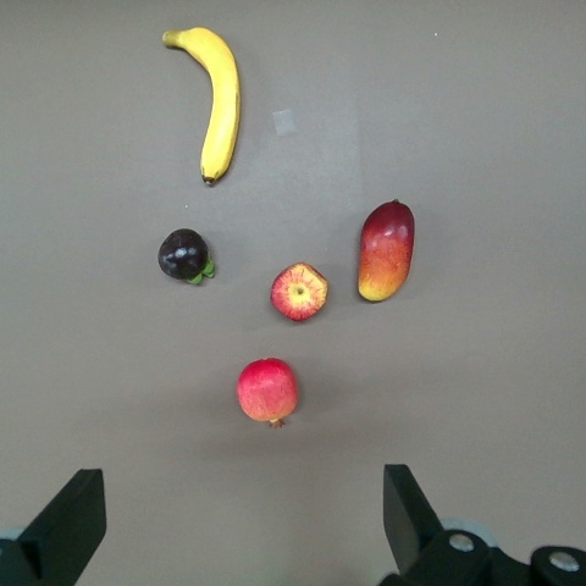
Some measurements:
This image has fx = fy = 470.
If you measured straight from the small dark purple fruit near [182, 255] to the uniformly red pomegranate near [267, 390] with a ruler, what would you get?
approx. 190 millimetres
Quick one: depth of the small dark purple fruit?
approx. 563 millimetres
How about the small dark purple fruit, does it exceed 30 millimetres across? Write 1 for yes and 0 for no.
1
what is distance of the uniformly red pomegranate to the camera
approx. 566 millimetres
